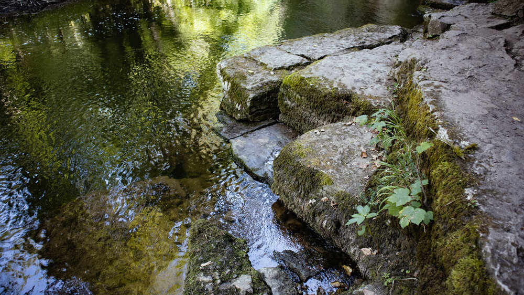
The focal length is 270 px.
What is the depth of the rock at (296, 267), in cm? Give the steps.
Edges: (275, 251), (307, 279)
Real span: about 36.3 cm
Span in the image = sqrt((307 - 275)^2 + (279 - 251)^2) = 43 px
Distance = focal length * real span / span in the image = 270 * 36.3 / 43 = 227.9 cm
